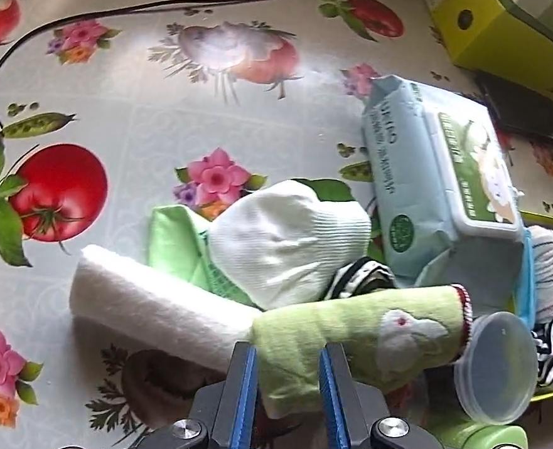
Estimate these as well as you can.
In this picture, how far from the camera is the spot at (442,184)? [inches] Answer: Approximately 8.7 in
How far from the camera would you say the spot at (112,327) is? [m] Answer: Approximately 0.181 m
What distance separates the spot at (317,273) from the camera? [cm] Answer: Approximately 21.0 cm
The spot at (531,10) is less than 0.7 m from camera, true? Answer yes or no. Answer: Yes
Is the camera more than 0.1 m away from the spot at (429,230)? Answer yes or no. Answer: Yes
